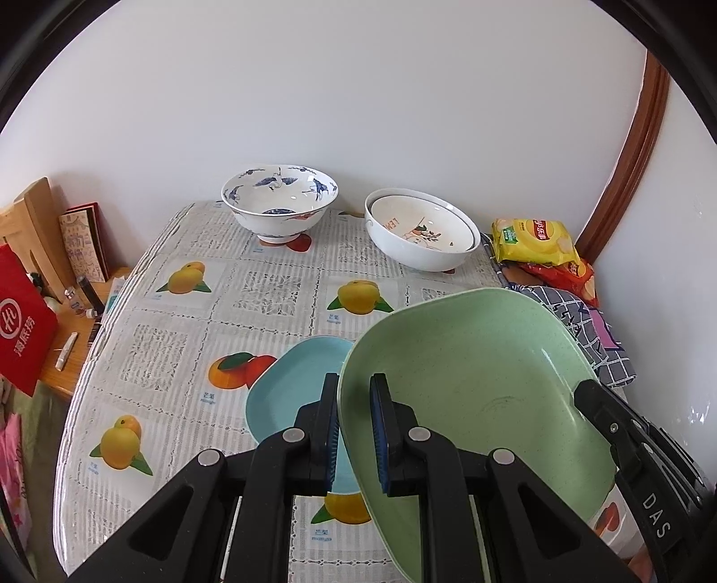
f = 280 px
farther from camera (point (299,369) vs point (536,293)) = Point (536,293)
farther from camera (point (473,365) vs point (295,411)) = Point (295,411)
farther from camera (point (317,268) vs point (139,237)) = Point (139,237)
